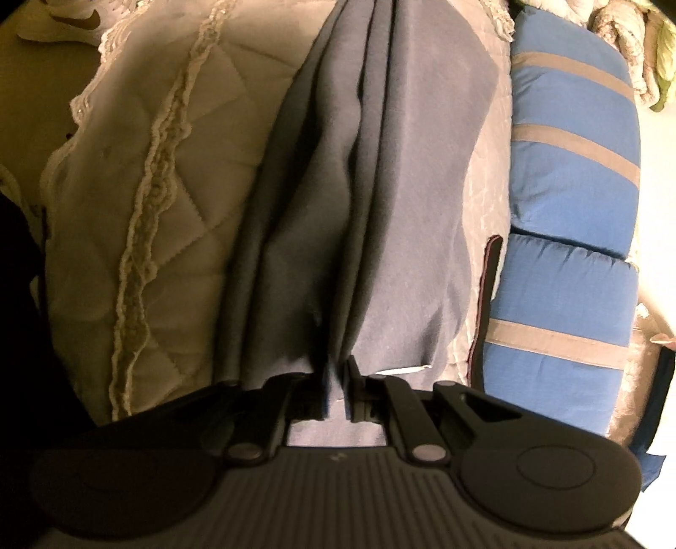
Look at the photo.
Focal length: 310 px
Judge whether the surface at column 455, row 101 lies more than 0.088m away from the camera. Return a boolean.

True

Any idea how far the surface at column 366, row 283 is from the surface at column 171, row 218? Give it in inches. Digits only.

3.2

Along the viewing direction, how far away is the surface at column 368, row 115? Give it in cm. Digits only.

13.1

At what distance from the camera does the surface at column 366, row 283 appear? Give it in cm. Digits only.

12.9

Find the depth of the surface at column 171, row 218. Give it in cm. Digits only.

10.6

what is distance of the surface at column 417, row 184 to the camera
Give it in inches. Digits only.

6.5

